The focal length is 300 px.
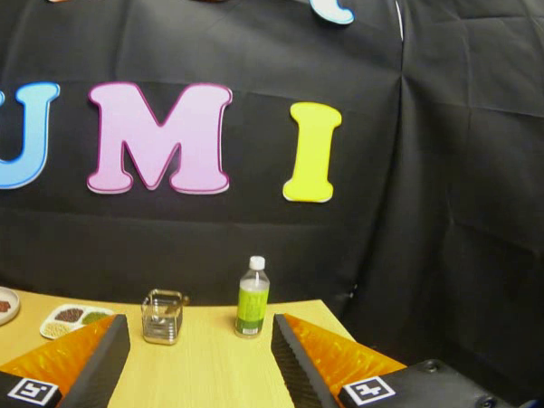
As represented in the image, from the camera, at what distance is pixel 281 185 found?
81.4cm

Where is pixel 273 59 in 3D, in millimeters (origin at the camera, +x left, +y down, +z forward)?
(-25, -461, 742)

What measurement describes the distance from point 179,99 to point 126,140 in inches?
6.97

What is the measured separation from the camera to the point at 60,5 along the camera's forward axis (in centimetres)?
49.2

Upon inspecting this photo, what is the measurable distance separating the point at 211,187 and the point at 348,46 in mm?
691

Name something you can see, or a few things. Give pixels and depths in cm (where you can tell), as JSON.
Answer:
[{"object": "wooden bench", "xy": [199, 389], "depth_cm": 39.8}, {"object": "small divided dish", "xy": [72, 319], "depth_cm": 49.2}, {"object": "green bottle", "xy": [252, 298], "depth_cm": 55.8}, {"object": "clear square glass container", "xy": [162, 316]}]

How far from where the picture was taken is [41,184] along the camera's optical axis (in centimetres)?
57.5

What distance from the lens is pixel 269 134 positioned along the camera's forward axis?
77.3 centimetres

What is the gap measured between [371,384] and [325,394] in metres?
0.016

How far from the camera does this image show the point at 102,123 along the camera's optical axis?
607 mm

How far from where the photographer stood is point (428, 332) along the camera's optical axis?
0.788 metres

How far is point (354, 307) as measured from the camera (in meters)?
1.041

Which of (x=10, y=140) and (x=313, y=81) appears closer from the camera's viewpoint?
(x=10, y=140)

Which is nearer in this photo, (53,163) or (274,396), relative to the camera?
(274,396)

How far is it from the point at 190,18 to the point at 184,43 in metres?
0.101

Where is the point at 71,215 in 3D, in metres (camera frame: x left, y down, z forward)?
(0.496, 0.036, 0.618)

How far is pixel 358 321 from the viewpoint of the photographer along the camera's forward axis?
1016 millimetres

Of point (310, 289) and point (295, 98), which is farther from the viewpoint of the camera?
point (310, 289)
